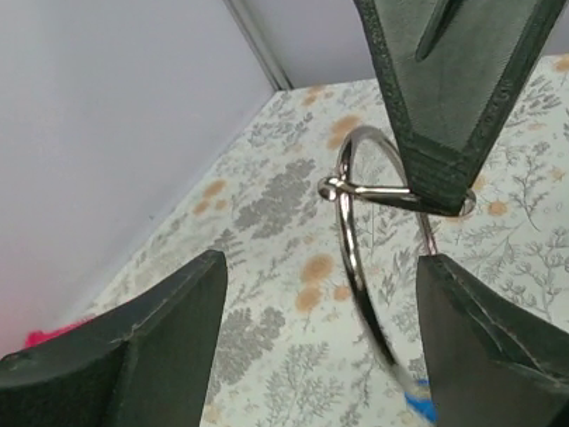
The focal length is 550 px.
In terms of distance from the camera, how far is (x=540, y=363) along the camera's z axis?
74 millimetres

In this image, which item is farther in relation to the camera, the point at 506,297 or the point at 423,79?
the point at 506,297

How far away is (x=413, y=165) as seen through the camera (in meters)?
0.12

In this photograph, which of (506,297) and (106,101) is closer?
(506,297)

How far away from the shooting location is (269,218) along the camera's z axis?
707 mm

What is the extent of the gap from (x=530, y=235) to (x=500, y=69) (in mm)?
398

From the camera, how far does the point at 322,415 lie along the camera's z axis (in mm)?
453

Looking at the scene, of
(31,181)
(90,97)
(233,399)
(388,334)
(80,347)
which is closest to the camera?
(80,347)

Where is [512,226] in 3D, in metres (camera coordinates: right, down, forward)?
(0.213, 0.013, 0.495)

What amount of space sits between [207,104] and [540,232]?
615mm

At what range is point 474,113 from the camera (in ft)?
0.40

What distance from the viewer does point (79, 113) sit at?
777 millimetres

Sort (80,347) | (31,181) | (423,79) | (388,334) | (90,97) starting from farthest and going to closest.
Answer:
(90,97) → (31,181) → (388,334) → (423,79) → (80,347)

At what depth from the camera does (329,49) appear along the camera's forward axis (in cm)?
92.6

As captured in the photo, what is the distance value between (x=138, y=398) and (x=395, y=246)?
488 millimetres

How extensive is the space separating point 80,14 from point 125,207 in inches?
10.91

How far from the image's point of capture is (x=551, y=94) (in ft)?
1.99

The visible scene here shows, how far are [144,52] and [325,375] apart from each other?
1.921 ft

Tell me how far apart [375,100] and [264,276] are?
1.095ft

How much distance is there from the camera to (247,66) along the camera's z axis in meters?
0.99

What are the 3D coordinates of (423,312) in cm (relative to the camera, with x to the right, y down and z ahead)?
(3.6, 2.6, 14.0)

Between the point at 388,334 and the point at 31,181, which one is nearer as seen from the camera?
the point at 388,334

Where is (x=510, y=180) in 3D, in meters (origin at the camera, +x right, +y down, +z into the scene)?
(0.231, -0.034, 0.539)
